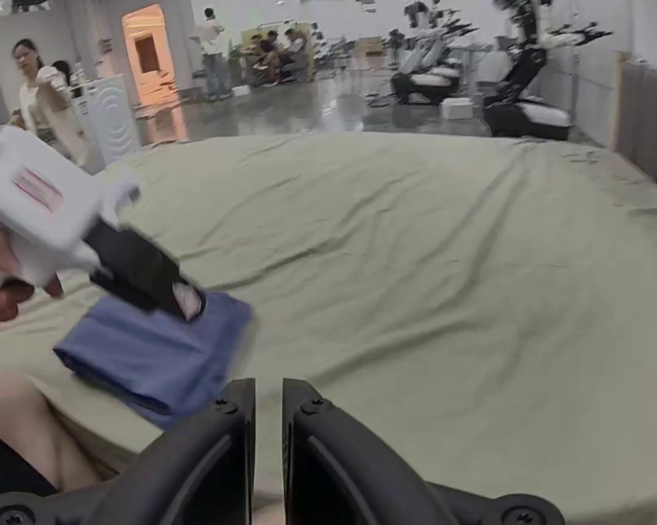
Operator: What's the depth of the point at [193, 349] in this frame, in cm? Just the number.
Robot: 37.6
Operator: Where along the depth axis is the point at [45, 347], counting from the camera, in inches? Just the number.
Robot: 14.9
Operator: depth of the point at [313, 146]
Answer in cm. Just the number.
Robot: 106.8
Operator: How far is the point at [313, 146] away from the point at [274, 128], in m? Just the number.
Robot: 2.603
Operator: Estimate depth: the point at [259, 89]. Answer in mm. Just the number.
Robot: 6084
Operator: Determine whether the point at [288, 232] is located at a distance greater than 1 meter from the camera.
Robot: no
